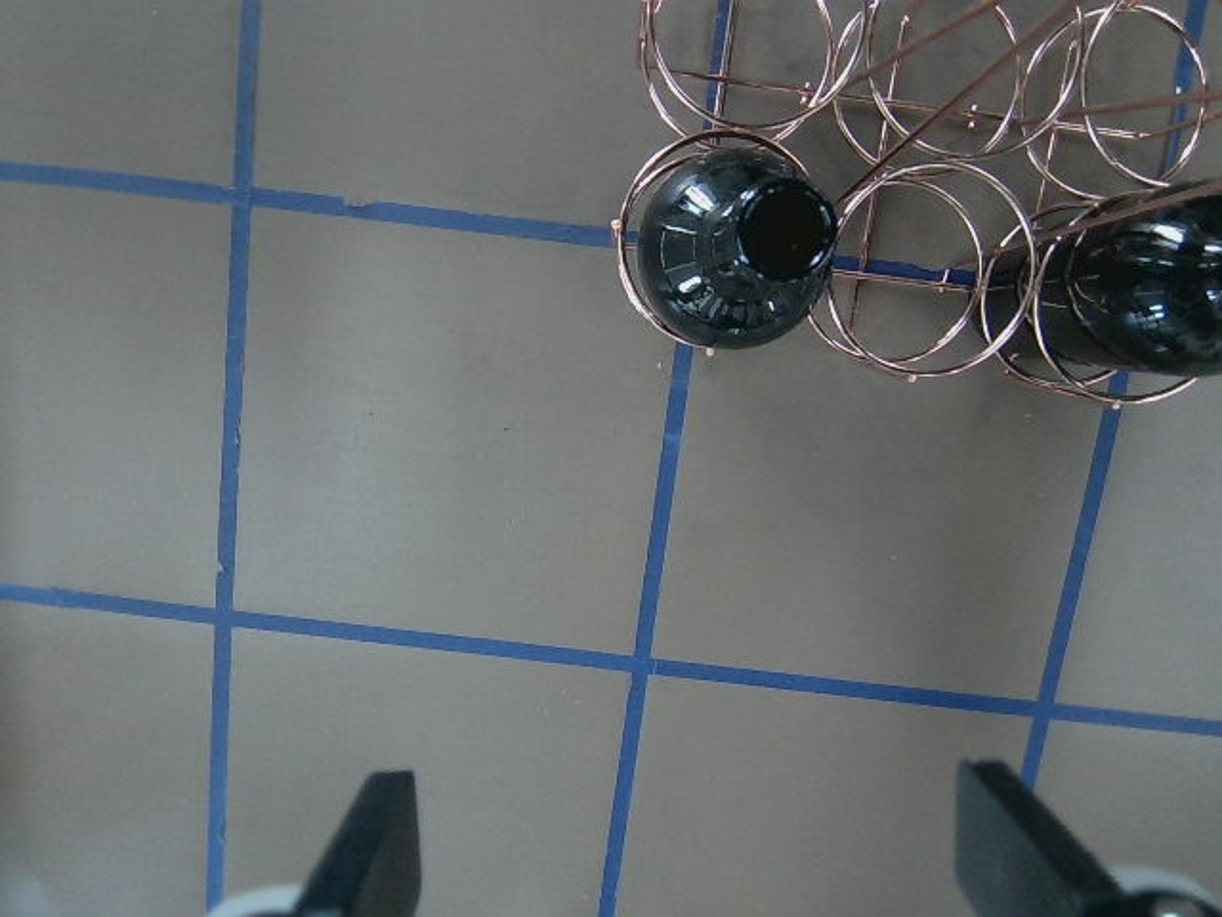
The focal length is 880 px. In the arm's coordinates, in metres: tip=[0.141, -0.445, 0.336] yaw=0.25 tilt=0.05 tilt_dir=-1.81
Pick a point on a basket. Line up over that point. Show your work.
Basket: pixel (915, 113)
Spot straight below the gripper: (652, 480)
Offset right in the picture: about 0.139 m
Offset up in the picture: about 0.194 m
Picture right, in the arm's axes = (cos(yaw), sin(yaw)) = (cos(0.25), sin(0.25)) = (0.969, 0.247)
Picture up, in the arm's axes = (-sin(yaw), cos(yaw)) = (-0.247, 0.969)
Move = offset right * picture right + offset up * picture up = 0.139 * (0.969, 0.247) + 0.194 * (-0.247, 0.969) = (0.087, 0.222) m
Target = tip + move = (0.141, -0.445) + (0.087, 0.222) = (0.228, -0.223) m
Distance to move = sqrt(0.087^2 + 0.222^2) = 0.238 m
Lined up to begin with (within 0.02 m)? 0.238 >= 0.02, so no
